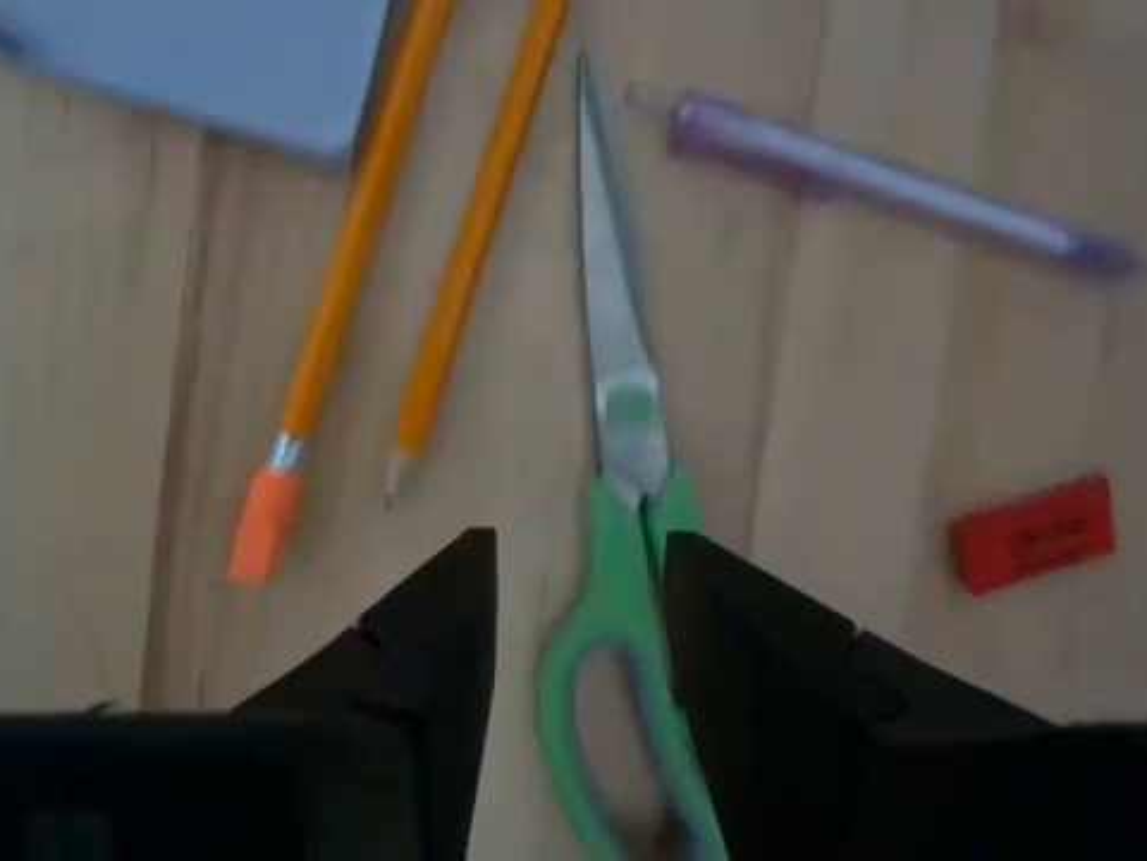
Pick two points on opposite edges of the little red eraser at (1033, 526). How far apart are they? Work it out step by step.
Actual size ≈ 2.1 cm
Opposite edges: (1025, 499), (1048, 572)
Size in the image = √((1048 − 1025)² + (572 − 499)²) = 77 px
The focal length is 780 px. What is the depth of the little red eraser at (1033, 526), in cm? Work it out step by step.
Depth = focal length × actual size ÷ size in the image = 780 × 2.1 ÷ 77 = 21.3 cm
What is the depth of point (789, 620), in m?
0.077
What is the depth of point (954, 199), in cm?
19.3
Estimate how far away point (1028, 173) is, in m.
0.202
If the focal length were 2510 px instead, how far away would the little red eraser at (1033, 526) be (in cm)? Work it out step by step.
Depth = focal length × actual size ÷ size in the image = 2510 × 2.1 ÷ 77 = 68.5 cm
